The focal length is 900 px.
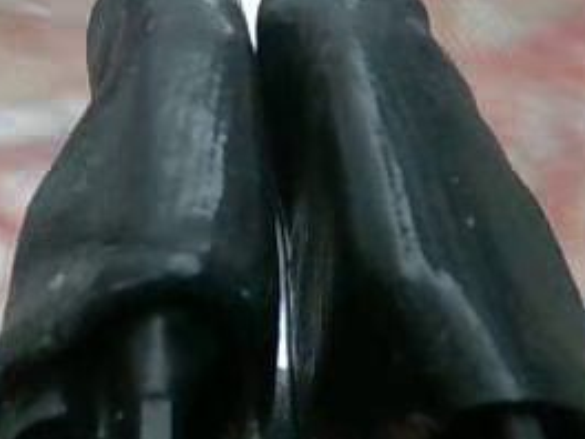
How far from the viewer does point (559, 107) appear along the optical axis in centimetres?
42.1

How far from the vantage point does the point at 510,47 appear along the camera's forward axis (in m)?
0.475

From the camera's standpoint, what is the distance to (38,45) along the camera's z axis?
1.533 ft

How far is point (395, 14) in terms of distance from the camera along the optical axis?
7.5 cm
